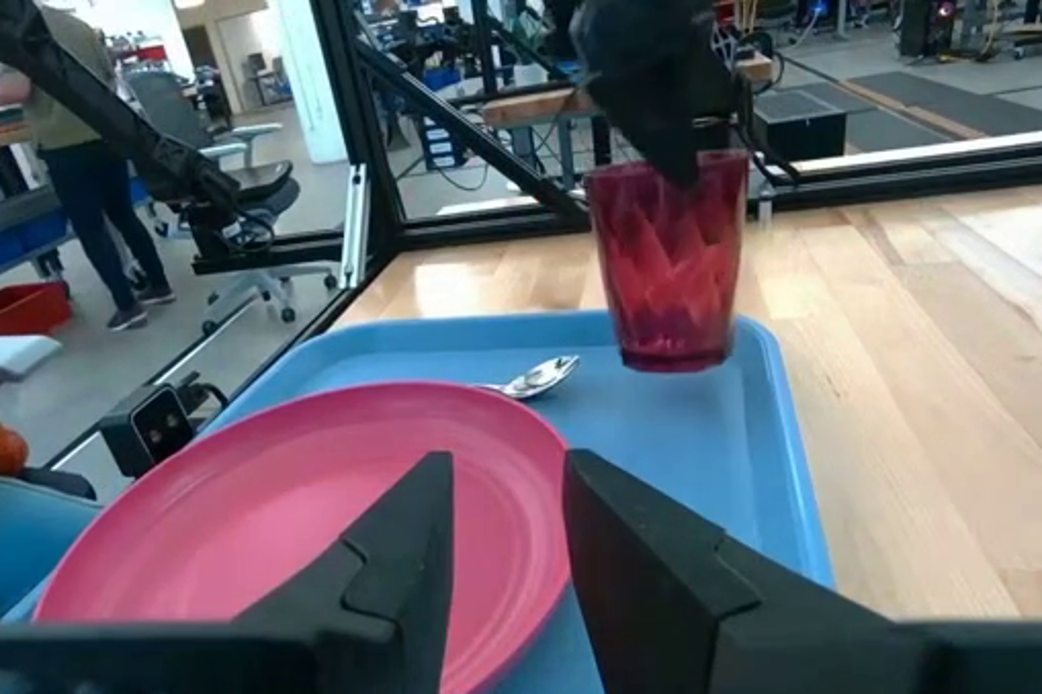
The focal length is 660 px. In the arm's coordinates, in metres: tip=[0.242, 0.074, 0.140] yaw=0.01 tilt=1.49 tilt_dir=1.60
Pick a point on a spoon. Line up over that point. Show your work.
Spoon: pixel (529, 385)
Going straight down, the gripper lands: below the image
Offset right in the image ≈ 0.009 m
Offset up in the image ≈ 0.289 m
Image right, in the arm's axes = (cos(yaw), sin(yaw)) = (cos(0.01), sin(0.01)) = (1.000, 0.010)
Image up, in the arm's axes = (-sin(yaw), cos(yaw)) = (-0.010, 1.000)
Move = offset right * image right + offset up * image up = 0.009 * (1.000, 0.010) + 0.289 * (-0.010, 1.000) = (0.006, 0.289) m
Goal = tip + move = (0.242, 0.074) + (0.006, 0.289) = (0.248, 0.363) m
Distance to move = sqrt(0.006^2 + 0.289^2) = 0.289 m
Lined up before the move (within 0.02 m)? 0.289 >= 0.02, so no
